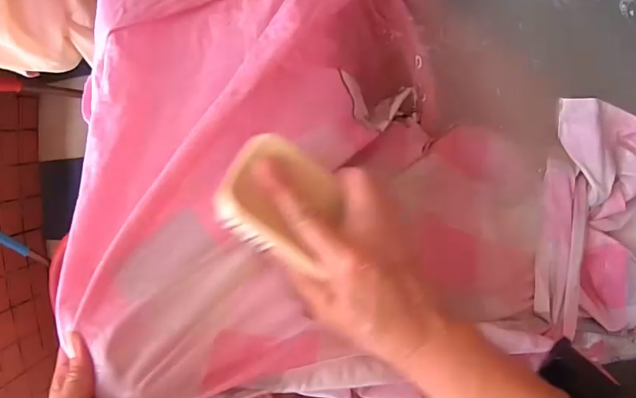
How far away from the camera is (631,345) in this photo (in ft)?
1.540

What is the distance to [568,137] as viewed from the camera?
1.483ft

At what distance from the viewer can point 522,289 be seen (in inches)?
17.39

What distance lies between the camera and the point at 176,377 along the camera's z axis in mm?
256

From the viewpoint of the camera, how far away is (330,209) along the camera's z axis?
0.309 meters

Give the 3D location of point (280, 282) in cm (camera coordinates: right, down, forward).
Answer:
(-2.6, 5.7, 32.1)

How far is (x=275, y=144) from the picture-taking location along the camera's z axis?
0.311 metres

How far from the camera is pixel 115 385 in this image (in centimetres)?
24.0

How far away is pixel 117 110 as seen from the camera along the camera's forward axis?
338 mm

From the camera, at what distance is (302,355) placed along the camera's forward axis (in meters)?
0.304

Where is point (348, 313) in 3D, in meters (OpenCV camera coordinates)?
(0.019, 0.073, 0.295)
